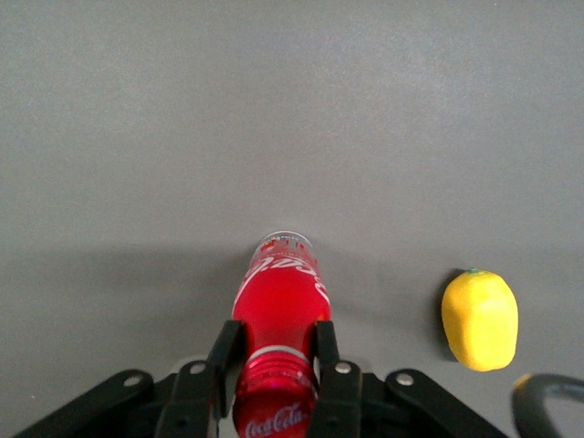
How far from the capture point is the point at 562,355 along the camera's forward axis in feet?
1.021

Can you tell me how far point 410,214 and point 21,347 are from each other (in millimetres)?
345

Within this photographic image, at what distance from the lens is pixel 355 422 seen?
0.255ft

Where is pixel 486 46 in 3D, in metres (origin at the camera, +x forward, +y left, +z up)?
(0.270, -0.148, 0.135)

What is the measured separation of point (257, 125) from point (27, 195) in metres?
0.191

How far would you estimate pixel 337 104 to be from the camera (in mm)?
273

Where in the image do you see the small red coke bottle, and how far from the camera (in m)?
(278,315), 0.144 m

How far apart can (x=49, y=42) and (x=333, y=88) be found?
0.216m

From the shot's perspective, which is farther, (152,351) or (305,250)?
(152,351)

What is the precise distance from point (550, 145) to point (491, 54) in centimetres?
8.9

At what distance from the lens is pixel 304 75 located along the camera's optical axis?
26.9 cm

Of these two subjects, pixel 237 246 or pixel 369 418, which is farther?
pixel 237 246

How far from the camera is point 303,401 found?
11.1 centimetres

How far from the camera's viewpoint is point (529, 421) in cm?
32.0

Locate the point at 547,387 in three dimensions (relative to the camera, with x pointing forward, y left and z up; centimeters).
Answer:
(31.6, -22.8, -15.2)

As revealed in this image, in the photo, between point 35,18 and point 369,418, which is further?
point 35,18

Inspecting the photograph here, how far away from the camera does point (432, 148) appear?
281 millimetres

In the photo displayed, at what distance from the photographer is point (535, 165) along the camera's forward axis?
28.5 centimetres
